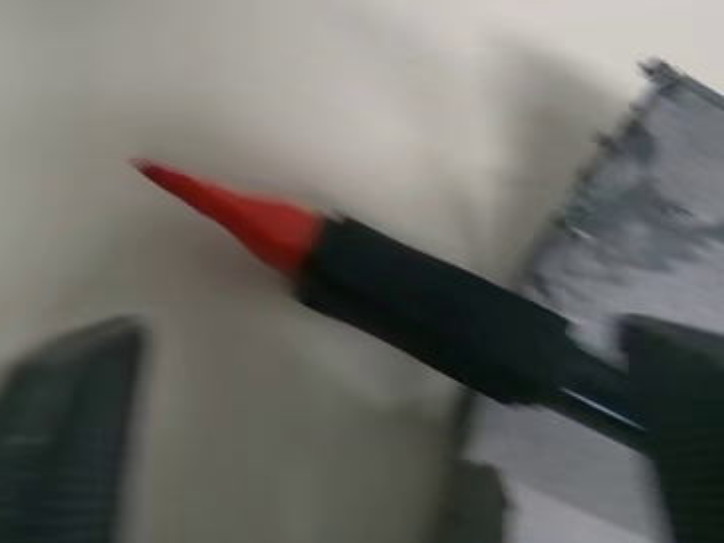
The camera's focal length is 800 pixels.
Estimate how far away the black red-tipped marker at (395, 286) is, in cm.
12.2
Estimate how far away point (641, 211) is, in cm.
12.7
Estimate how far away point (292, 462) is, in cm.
11.7
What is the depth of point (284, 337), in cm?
12.2
